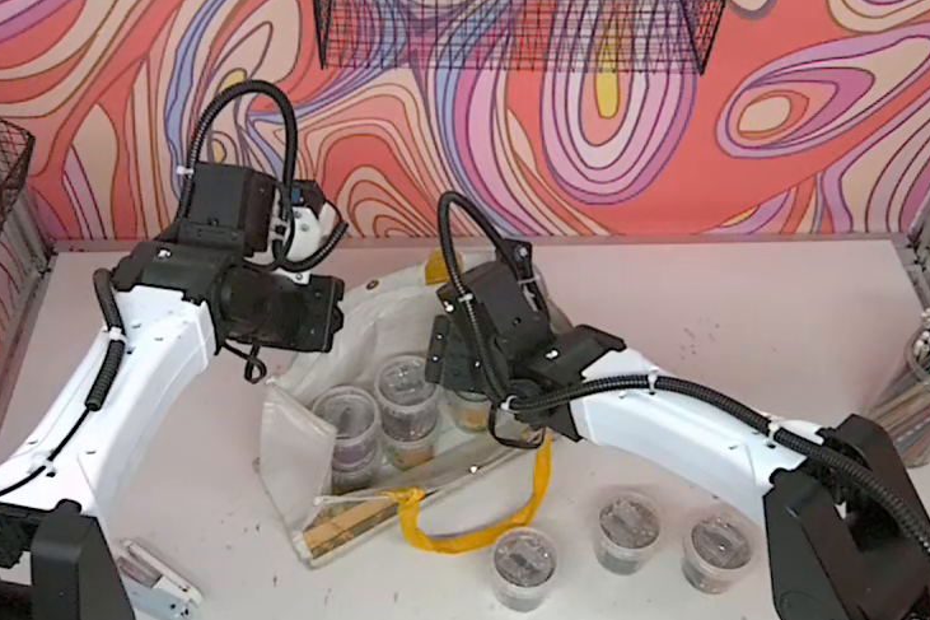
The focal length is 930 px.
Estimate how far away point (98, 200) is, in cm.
120.7
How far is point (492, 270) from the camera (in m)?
0.74
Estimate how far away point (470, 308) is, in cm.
75.1
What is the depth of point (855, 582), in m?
0.54
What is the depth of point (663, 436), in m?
0.62
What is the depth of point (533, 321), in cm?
75.2
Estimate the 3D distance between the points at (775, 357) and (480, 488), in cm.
40.4
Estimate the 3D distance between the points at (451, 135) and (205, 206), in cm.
51.4
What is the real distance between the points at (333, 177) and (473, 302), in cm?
50.5
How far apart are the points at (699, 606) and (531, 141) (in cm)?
57.6
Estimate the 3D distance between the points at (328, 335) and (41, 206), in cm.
62.5
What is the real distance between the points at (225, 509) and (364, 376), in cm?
20.0
